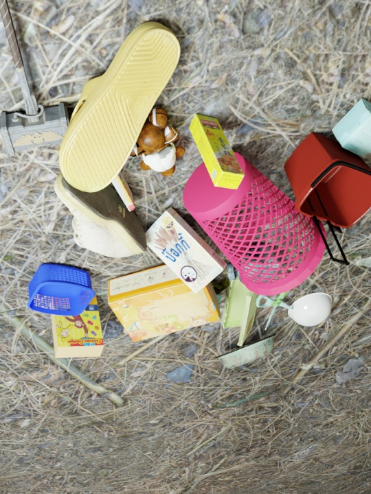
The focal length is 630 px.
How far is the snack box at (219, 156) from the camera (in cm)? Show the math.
Edges: (199, 114), (233, 189)
Physical size across the view ~ 12.7 cm
Apparent size = sqrt((233 - 199)**2 + (189 - 114)**2) = 82 px
Depth = focal length * physical size / apparent size = 630 * 12.7 / 82 = 97.6 cm
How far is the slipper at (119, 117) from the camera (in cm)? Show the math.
Edges: (160, 23), (73, 187)
Physical size across the view ~ 26.8 cm
Apparent size = sqrt((160 - 73)**2 + (187 - 23)**2) = 186 px
Depth = focal length * physical size / apparent size = 630 * 26.8 / 186 = 90.8 cm
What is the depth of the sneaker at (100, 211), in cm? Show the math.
Edges: (57, 175), (144, 251)
Physical size across the view ~ 19.6 cm
Apparent size = sqrt((144 - 57)**2 + (251 - 175)**2) = 116 px
Depth = focal length * physical size / apparent size = 630 * 19.6 / 116 = 106.4 cm
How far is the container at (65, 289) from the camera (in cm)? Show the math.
Edges: (28, 293), (95, 293)
Physical size across the view ~ 12.8 cm
Apparent size = 95 - 28 = 67 px
Depth = focal length * physical size / apparent size = 630 * 12.8 / 67 = 120.4 cm
